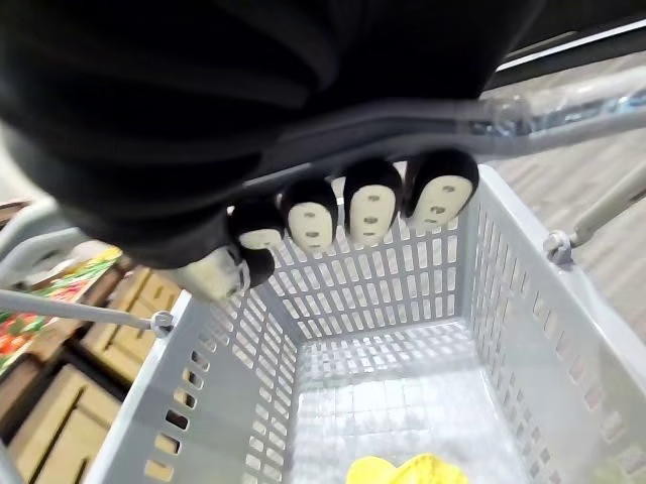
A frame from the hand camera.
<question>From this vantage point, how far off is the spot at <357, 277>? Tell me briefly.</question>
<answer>Estimated at 13.3 inches.</answer>
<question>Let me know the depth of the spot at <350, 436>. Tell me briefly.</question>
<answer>Looks like 12.3 inches.</answer>
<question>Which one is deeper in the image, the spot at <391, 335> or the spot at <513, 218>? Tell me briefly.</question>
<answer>The spot at <391, 335> is further away.</answer>
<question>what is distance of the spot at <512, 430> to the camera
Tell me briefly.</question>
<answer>The spot at <512, 430> sits about 10.1 inches away.</answer>
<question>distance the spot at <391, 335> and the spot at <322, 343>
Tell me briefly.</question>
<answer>3.5 inches or so.</answer>
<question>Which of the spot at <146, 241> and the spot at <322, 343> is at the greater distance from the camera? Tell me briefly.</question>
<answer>My answer is the spot at <322, 343>.</answer>
